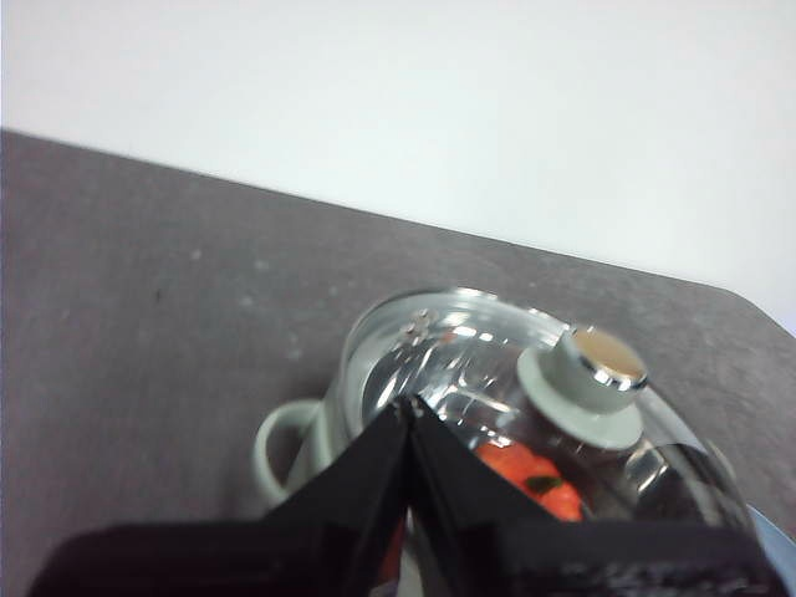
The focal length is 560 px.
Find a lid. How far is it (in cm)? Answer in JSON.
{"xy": [537, 386], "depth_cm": 28.2}
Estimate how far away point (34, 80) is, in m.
0.631
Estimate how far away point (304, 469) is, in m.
0.281
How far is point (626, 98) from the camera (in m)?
0.824
